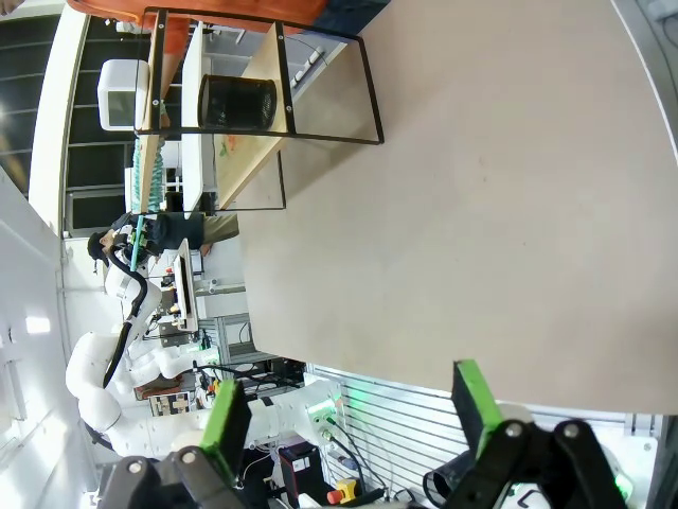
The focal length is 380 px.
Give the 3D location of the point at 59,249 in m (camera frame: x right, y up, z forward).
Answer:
(-4.117, 0.179, 4.563)

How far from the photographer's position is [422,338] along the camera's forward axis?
0.537 meters

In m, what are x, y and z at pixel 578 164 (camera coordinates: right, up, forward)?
(0.234, 0.095, 0.314)

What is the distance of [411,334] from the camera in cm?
55.6

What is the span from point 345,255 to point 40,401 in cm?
427.7

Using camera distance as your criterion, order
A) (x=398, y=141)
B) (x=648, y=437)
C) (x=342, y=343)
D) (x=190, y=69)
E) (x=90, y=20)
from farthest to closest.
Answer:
(x=90, y=20) → (x=190, y=69) → (x=342, y=343) → (x=398, y=141) → (x=648, y=437)

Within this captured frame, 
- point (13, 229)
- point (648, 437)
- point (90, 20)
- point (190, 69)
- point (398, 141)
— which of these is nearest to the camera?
point (648, 437)

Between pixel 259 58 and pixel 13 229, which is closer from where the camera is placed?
pixel 259 58

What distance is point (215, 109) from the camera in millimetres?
532

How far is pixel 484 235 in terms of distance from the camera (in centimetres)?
42.9

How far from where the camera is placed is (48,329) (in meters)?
3.760

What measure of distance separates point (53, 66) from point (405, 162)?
6.424 metres

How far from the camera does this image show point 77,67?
437.2 centimetres

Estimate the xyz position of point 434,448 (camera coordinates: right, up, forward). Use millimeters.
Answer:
(202, -394, 727)

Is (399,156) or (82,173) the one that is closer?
(399,156)

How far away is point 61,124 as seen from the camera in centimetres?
429.9

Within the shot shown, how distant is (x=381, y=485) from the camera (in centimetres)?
89.6

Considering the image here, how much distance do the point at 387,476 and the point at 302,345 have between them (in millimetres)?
416

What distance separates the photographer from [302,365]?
2673mm

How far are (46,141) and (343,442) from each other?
5.774 meters

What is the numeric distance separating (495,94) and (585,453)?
0.411 m

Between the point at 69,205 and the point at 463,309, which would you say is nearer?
the point at 463,309

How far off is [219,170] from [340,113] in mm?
304
